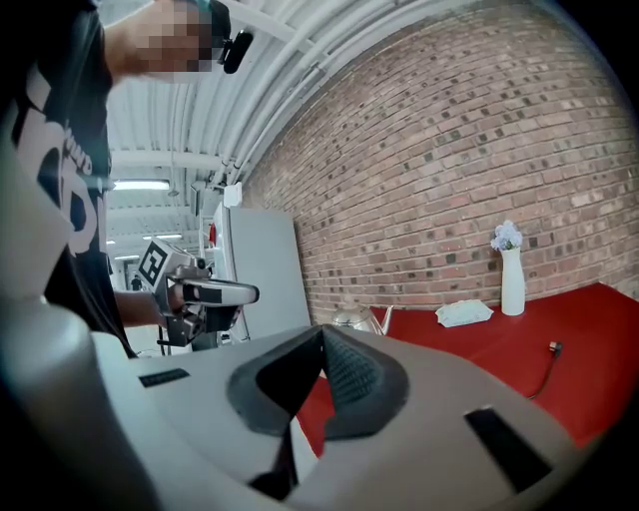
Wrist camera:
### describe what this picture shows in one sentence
A wrist-style camera view past grey and black gripper jaws shows a red table against a wall, with a person in a dark printed T-shirt on the left beside another gripper device.

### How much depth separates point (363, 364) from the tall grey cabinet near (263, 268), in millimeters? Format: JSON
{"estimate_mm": 899}

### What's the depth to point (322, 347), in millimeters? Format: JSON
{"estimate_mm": 99}

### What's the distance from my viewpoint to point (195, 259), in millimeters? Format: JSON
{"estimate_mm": 211}

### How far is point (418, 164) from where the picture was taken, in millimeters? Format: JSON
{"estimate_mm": 582}

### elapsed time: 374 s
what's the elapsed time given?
374 s

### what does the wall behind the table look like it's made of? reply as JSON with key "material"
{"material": "brick"}

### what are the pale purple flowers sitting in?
a white vase

